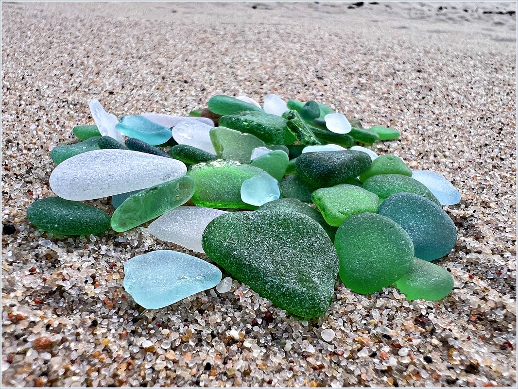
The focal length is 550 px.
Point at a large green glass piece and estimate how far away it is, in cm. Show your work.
Position in the image: (276, 258)
Edges: (210, 223), (334, 288)
Apparent span = √((334 − 210)² + (288 − 223)²) = 140 px
Actual span ≈ 2.9 cm
Distance = focal length × actual span ÷ apparent span = 550 × 2.9 ÷ 140 = 11.4 cm
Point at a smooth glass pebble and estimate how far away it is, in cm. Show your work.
Position in the image: (111, 174)
Edges: (49, 180), (185, 165)
Apparent span = √((185 − 49)² + (180 − 165)²) = 137 px
Actual span ≈ 3.2 cm
Distance = focal length × actual span ÷ apparent span = 550 × 3.2 ÷ 137 = 12.8 cm
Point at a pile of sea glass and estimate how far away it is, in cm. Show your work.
Position in the image: (257, 203)
Edges: (52, 175), (456, 234)
Apparent span = √((456 − 52)² + (234 − 175)²) = 408 px
Actual span ≈ 9.6 cm
Distance = focal length × actual span ÷ apparent span = 550 × 9.6 ÷ 408 = 12.9 cm
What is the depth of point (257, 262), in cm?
11.2
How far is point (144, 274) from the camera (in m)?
0.114
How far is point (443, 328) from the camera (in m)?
0.110
